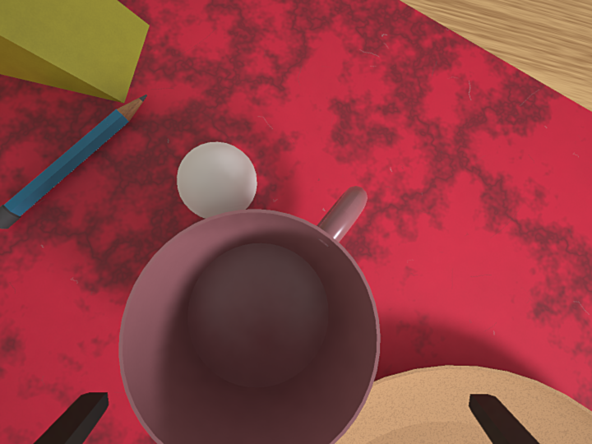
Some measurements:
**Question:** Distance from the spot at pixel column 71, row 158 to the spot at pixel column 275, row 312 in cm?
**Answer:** 14 cm

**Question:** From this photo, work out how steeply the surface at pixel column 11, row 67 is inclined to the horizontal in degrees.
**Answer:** 90°

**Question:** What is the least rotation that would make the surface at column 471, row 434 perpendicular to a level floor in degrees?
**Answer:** 90°

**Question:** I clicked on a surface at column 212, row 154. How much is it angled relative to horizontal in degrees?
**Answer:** 24°

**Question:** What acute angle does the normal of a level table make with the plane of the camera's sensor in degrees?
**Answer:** 80°

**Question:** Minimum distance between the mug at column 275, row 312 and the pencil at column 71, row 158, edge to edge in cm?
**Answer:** 9 cm

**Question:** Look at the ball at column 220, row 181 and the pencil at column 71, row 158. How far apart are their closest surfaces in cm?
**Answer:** 5 cm

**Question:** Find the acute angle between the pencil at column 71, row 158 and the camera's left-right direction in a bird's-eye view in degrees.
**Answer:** 47°

